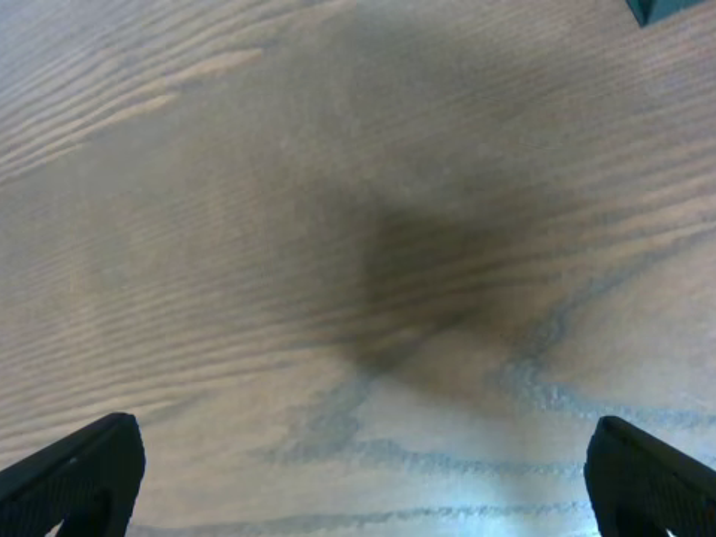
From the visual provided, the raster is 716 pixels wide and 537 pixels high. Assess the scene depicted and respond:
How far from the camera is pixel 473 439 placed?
0.686 ft

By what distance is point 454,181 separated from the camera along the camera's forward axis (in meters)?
0.23

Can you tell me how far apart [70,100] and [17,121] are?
50 mm

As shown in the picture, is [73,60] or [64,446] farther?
[73,60]

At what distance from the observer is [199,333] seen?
0.26 m

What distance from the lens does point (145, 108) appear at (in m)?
0.30

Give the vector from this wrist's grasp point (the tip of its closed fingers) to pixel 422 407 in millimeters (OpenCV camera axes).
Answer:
(30, 29, 123)

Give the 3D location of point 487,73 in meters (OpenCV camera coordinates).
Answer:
(0.063, -0.095, 0.235)

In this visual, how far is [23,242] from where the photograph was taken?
1.041 ft

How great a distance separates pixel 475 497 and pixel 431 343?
0.07m

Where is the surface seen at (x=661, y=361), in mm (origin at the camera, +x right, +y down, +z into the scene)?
(122, 37, 192)

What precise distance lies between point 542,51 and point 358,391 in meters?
0.18

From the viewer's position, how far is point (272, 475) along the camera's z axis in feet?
0.77

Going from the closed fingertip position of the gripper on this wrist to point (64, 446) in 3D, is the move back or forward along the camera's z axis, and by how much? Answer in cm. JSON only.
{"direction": "back", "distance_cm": 1.9}

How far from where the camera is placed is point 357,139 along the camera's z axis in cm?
25.1

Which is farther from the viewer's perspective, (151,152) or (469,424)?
(151,152)

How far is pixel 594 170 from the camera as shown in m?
0.21

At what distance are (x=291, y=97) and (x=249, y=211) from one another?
67 mm

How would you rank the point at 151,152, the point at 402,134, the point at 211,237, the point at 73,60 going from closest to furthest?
the point at 402,134
the point at 211,237
the point at 151,152
the point at 73,60

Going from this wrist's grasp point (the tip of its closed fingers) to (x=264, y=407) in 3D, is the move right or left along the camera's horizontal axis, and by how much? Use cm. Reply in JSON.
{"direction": "left", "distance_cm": 4.6}

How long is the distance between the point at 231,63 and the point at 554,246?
210 millimetres

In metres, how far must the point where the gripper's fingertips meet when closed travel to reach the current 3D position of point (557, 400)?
0.14

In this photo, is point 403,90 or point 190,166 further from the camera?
point 190,166

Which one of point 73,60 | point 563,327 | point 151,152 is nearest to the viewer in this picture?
point 563,327

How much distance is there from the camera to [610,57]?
0.22 m

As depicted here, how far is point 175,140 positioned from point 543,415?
249 mm

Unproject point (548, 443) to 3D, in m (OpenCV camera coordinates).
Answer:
(0.079, 0.073, 0.200)
